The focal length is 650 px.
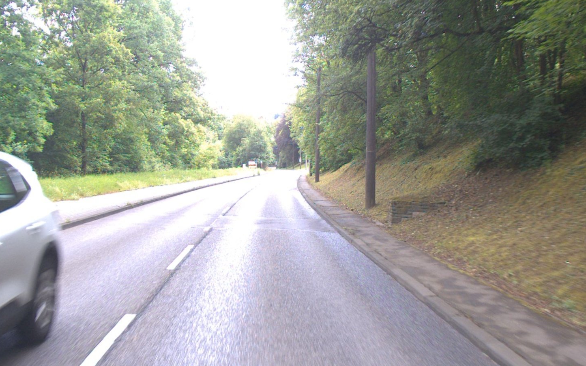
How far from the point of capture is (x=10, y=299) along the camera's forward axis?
4.89 meters

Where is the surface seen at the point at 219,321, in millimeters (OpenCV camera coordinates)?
(-760, 1362, 6781)

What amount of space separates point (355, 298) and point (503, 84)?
9.53 m

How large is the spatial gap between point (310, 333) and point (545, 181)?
7718 mm

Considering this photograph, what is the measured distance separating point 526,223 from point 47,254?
825 centimetres

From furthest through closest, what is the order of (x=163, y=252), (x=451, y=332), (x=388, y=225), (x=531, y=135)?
(x=388, y=225)
(x=531, y=135)
(x=163, y=252)
(x=451, y=332)

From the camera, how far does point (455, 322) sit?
6755mm

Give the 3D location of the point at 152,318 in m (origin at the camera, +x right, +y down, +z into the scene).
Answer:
(-1.44, 1.32, 6.66)

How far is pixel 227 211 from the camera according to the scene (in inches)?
883

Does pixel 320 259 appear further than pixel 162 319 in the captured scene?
Yes

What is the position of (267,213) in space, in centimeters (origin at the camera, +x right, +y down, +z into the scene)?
(-88, 99, 2203)

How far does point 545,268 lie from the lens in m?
8.34

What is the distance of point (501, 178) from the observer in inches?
582

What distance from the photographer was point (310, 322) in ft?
21.7

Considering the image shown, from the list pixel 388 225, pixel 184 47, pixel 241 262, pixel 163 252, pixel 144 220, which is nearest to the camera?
pixel 241 262

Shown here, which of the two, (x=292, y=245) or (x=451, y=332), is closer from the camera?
(x=451, y=332)

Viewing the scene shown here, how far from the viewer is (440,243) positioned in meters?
12.0

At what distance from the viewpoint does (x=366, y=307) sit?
7.41 metres

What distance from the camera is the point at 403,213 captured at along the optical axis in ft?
52.5

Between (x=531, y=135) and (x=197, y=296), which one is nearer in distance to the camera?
(x=197, y=296)

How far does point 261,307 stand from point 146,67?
5780cm

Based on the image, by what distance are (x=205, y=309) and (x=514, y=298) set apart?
343cm

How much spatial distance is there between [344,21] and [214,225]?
625cm
